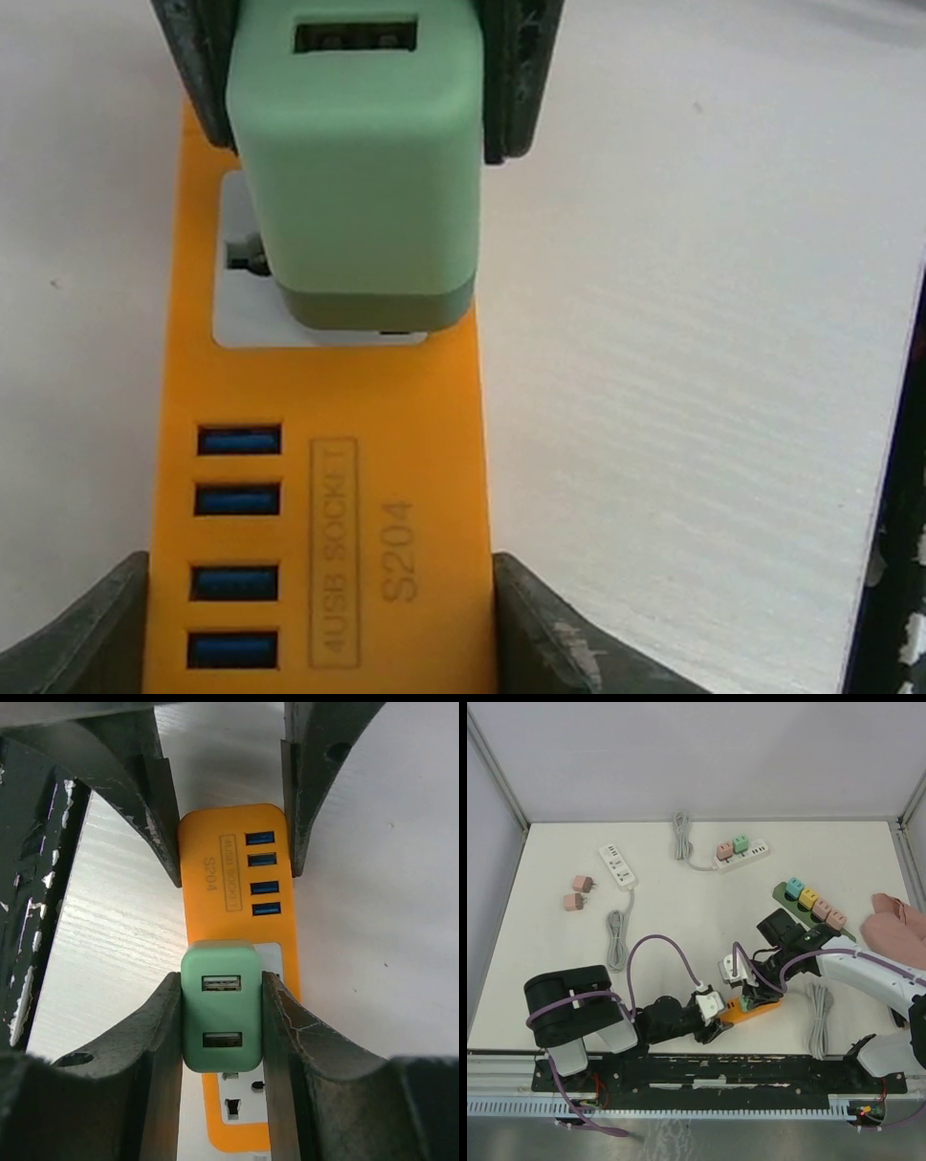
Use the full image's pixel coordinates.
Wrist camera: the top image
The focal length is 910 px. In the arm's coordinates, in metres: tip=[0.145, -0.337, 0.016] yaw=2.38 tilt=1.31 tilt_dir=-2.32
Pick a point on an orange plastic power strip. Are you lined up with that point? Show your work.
Orange plastic power strip: pixel (329, 583)
Where the gripper would land if lowered straight down: (326, 573)
Offset right in the picture ≈ 0.001 m
Offset up in the picture ≈ -0.009 m
Picture right, in the arm's axes = (cos(yaw), sin(yaw)) = (cos(2.38), sin(2.38)) = (-0.724, 0.690)
Picture up, in the arm's axes = (-sin(yaw), cos(yaw)) = (-0.690, -0.724)
Move = offset right × picture right + offset up × picture up = 0.001 × (-0.724, 0.690) + (-0.009) × (-0.690, -0.724) = (0.005, 0.007) m
Target = tip + move = (0.145, -0.337) + (0.005, 0.007) = (0.150, -0.330) m
Distance to move = √(0.005² + 0.007²) = 0.009 m
Lined up (within 0.02 m)? 0.009 < 0.02, so yes
